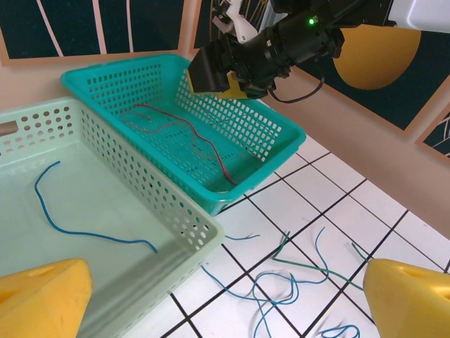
> Could you tell me how far to the left or right the pale green plastic basket at <105, 190> is from the fingers (millimeters)? No need to be exact.
left 182mm
> How far to go forward till I'm level with the pale green plastic basket at <105, 190> (millimeters)? No need to be exact.
~294mm
